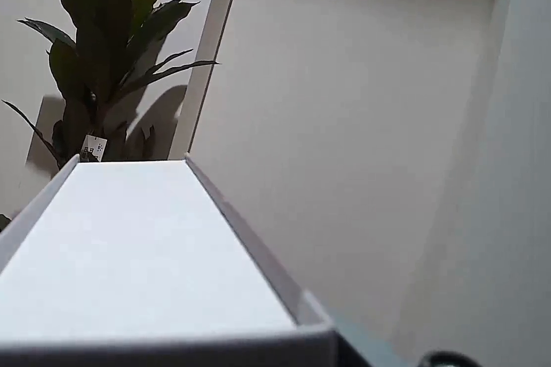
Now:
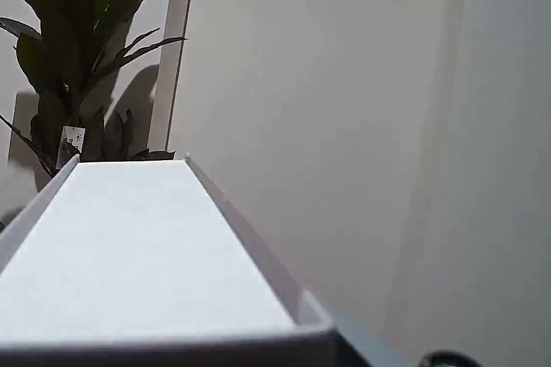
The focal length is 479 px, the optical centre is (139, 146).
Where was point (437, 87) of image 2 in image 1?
[462, 139]
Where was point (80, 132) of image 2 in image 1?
[102, 143]
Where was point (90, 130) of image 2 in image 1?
[111, 142]
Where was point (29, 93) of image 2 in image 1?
[56, 97]
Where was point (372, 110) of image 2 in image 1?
[395, 155]
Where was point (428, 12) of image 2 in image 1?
[462, 63]
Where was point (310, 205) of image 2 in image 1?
[322, 242]
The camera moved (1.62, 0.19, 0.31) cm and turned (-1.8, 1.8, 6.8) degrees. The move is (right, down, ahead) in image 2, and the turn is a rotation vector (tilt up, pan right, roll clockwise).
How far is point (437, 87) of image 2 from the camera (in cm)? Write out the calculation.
Same point in image 1: (462, 139)
Lens distortion: too large to triangulate
Estimated depth ≈ 133.7 cm
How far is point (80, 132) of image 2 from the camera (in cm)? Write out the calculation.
Same point in image 1: (102, 143)
Lens distortion: small
Corrected for the turn = (102, 143) rotated by (1.8, -1.8, -6.8) degrees = (86, 133)
Shift in x = 86 − 80 = 6 px, too small to triangulate
Estimated depth ≈ 137.6 cm
